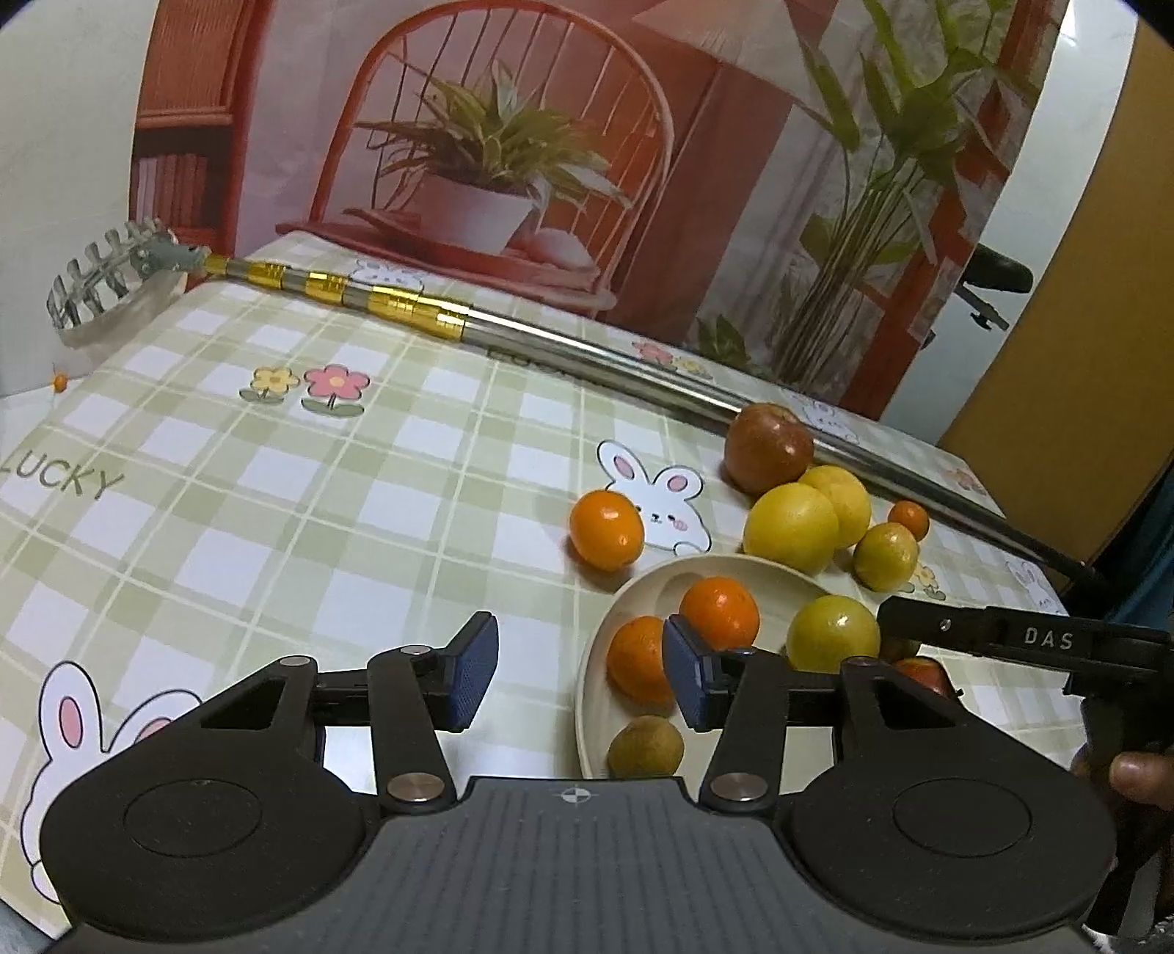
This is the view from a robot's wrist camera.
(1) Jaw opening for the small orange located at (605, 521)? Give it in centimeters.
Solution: Roughly 3.4 centimeters
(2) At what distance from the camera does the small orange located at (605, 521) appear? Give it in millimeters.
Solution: Roughly 251 millimeters
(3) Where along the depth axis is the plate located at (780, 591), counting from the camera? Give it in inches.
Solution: Roughly 10.6 inches
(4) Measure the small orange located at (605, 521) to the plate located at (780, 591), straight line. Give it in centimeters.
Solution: Roughly 10.2 centimeters
